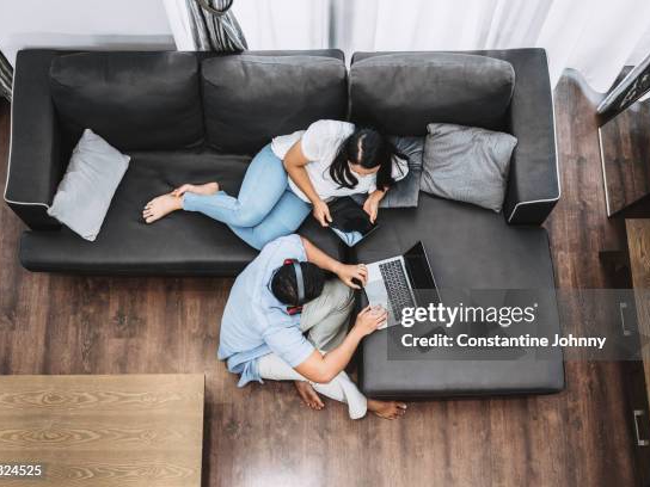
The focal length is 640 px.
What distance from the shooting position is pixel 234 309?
2.42m

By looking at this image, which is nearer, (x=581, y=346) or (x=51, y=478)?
(x=51, y=478)

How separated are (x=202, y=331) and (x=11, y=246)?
982 millimetres

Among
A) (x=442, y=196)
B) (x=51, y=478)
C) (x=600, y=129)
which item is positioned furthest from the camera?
(x=600, y=129)

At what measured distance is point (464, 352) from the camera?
2.48 meters

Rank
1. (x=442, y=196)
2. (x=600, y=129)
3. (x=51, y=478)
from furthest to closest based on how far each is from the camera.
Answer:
(x=600, y=129) → (x=442, y=196) → (x=51, y=478)

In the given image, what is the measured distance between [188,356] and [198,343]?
0.24 ft

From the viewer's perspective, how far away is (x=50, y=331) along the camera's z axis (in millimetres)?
2872

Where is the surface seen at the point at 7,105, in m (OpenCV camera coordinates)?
(-1.57, -0.68, 3.16)

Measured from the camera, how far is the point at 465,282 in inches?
101

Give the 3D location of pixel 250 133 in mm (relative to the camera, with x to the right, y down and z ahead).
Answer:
(-306, -453, 2635)

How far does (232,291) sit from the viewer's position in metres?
2.48

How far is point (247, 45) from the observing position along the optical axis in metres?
2.81

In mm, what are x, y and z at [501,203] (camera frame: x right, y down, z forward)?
(715, -162, 2613)

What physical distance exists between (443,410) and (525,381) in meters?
0.47

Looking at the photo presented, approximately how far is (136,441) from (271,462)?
656 millimetres

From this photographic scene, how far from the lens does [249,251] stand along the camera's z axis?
260 cm

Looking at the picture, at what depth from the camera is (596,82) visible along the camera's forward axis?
316cm

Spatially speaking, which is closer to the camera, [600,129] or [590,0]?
[590,0]

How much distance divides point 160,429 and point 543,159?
5.77 feet

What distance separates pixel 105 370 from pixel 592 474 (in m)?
2.14

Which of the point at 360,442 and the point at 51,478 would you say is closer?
the point at 51,478

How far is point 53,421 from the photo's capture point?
7.57 feet
